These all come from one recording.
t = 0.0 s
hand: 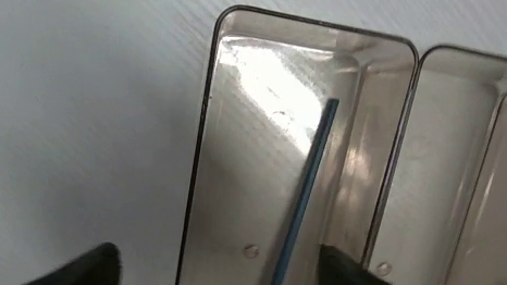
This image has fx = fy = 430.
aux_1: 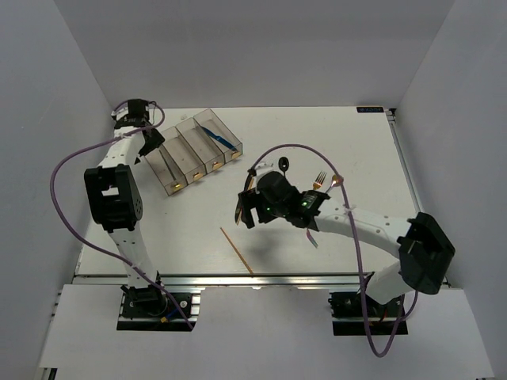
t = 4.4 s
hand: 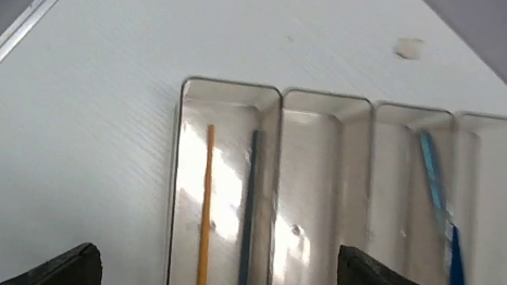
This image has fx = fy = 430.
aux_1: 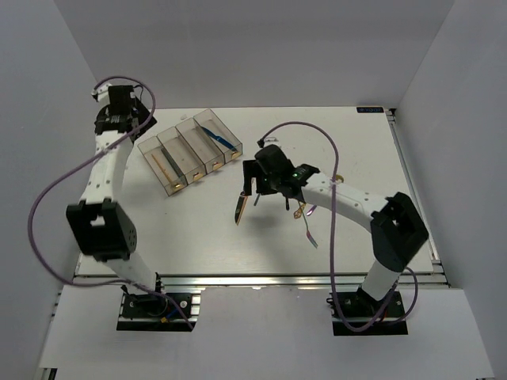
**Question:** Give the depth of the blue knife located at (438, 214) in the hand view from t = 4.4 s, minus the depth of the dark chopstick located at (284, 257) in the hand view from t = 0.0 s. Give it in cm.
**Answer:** 18.2 cm

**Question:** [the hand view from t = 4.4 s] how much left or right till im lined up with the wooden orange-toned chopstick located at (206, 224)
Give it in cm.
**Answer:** 1.9 cm to the left

